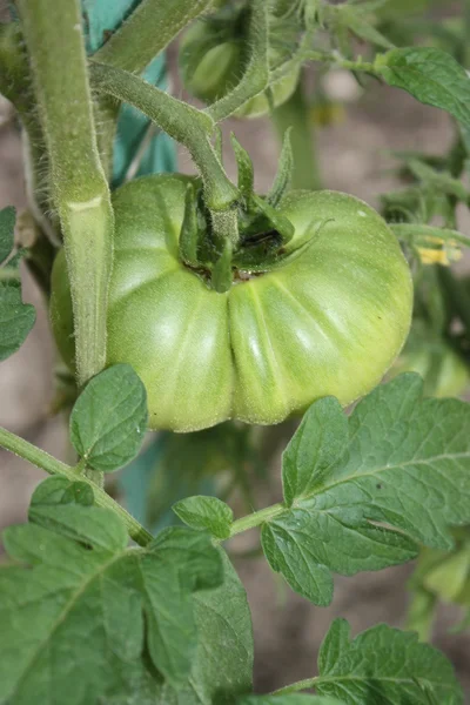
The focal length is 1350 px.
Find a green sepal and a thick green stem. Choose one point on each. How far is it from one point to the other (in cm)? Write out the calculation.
Green sepal: at (189, 229), depth ~ 33.6 cm
Thick green stem: at (173, 126), depth ~ 32.0 cm
Difference across the image ~ 2.3 cm
Depth difference = 33.6 - 32.0 = 1.6 cm
Distance = sqrt(difference across the image**2 + depth difference**2) = sqrt(2.3**2 + 1.6**2) = 2.8 cm
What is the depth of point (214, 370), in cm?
34.6
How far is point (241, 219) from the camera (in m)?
0.34
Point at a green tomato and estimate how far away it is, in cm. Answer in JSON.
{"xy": [256, 313], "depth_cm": 34.6}
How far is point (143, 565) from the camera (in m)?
0.30
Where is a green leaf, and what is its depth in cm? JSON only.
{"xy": [383, 667], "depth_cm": 34.5}
